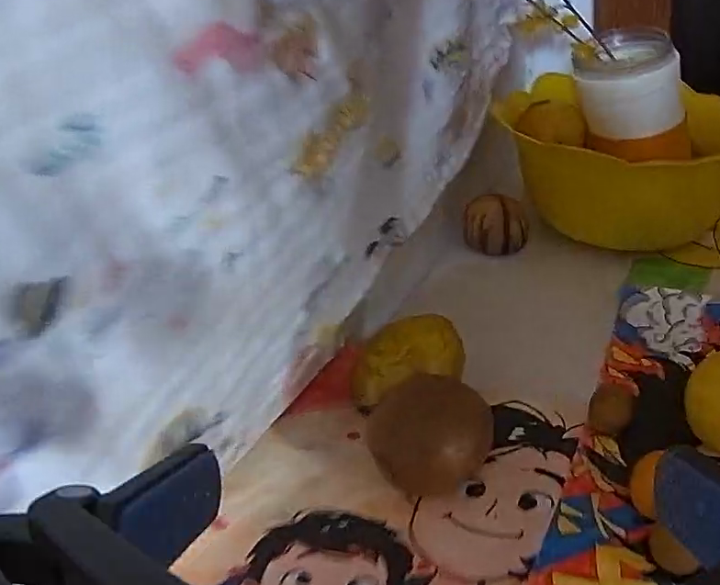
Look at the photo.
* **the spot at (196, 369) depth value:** 8.6 inches
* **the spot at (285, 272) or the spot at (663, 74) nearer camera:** The spot at (285, 272)
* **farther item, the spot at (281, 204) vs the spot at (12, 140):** The spot at (281, 204)
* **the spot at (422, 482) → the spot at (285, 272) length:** 5.0 inches
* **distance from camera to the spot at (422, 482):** 12.4 inches
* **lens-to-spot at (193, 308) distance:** 8.3 inches
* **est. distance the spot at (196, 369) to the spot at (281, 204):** 2.6 inches
